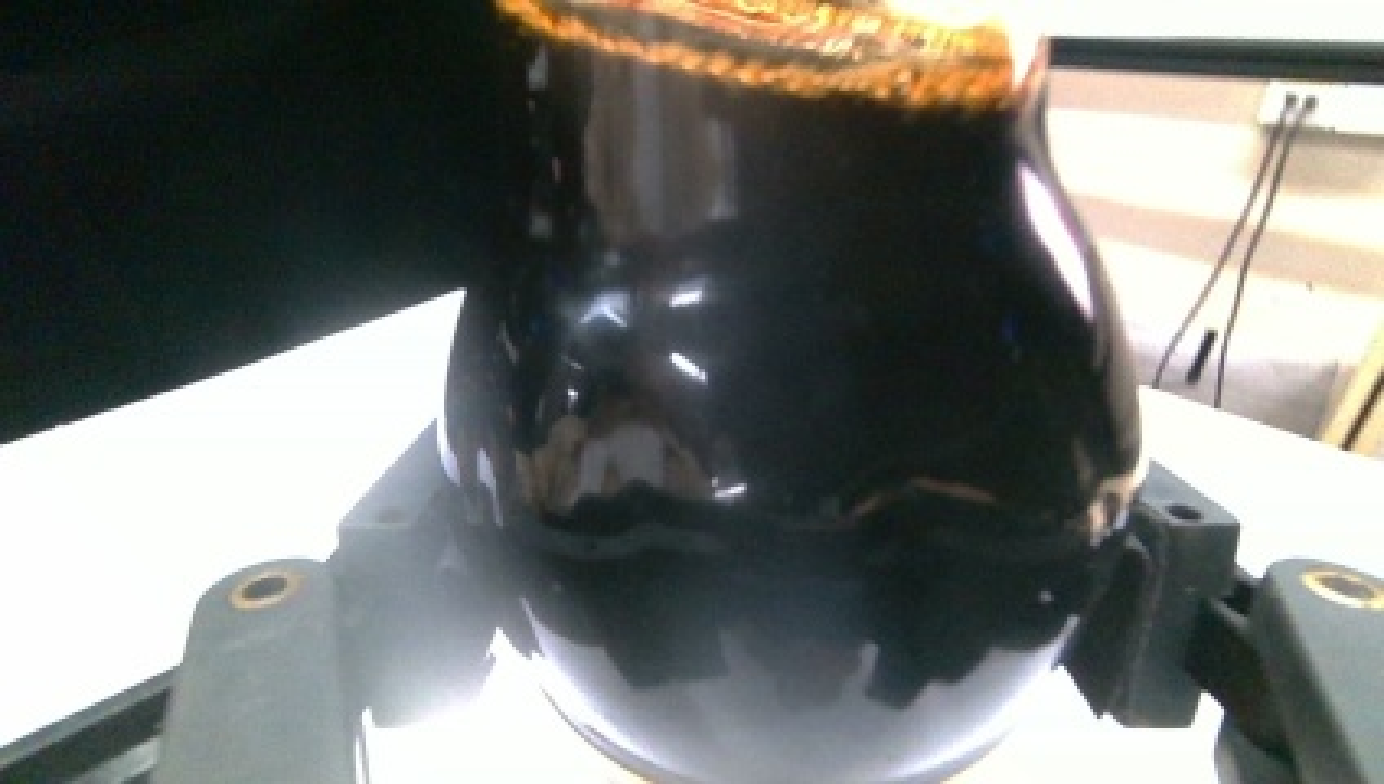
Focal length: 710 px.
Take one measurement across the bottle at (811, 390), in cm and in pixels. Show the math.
Real span ≈ 6.4 cm
Opposite edges: (448, 390), (1134, 390)
Span in the image = 1134 − 448 = 686 px
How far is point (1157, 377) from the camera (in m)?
1.279
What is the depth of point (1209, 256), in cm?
113.5
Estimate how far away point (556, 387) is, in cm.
6.0
